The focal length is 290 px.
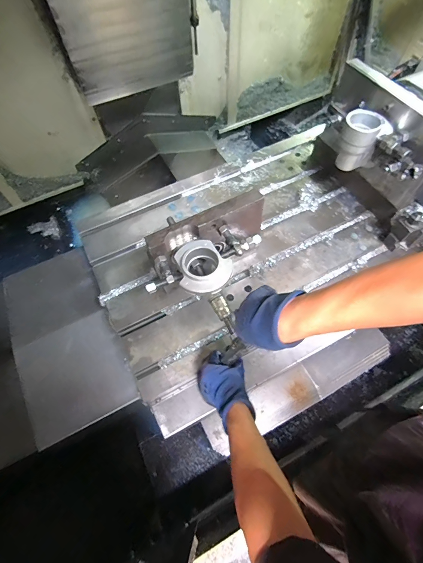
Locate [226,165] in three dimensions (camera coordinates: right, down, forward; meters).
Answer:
(0.046, -0.358, 0.907)

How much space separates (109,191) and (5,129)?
0.417m

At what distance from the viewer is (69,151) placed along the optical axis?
4.040ft

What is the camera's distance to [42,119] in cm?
111.6

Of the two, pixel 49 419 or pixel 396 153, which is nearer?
pixel 396 153

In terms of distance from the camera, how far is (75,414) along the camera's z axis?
66.1cm

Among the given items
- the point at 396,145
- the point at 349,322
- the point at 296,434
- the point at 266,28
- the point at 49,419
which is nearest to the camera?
the point at 349,322

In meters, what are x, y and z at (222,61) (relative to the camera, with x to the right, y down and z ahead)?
(0.047, -0.927, 1.236)

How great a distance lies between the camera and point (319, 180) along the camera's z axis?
0.887 metres

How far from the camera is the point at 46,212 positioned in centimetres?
148.5

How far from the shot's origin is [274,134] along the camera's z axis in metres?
1.681

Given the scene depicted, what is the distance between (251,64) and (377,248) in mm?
1070

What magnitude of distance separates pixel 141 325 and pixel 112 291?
12.1 cm

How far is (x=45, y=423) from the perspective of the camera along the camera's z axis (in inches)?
25.54

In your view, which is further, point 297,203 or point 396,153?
point 297,203

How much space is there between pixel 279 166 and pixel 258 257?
33.5 cm

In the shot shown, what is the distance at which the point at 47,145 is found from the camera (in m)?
1.181

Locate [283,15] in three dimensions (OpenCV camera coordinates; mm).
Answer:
(295, -1096, 1207)

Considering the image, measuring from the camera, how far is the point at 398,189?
677 millimetres

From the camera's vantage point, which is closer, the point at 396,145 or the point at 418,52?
the point at 396,145

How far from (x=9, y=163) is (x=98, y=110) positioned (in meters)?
0.410

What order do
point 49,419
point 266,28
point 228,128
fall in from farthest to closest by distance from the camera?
point 228,128, point 266,28, point 49,419

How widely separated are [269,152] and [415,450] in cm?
85.5
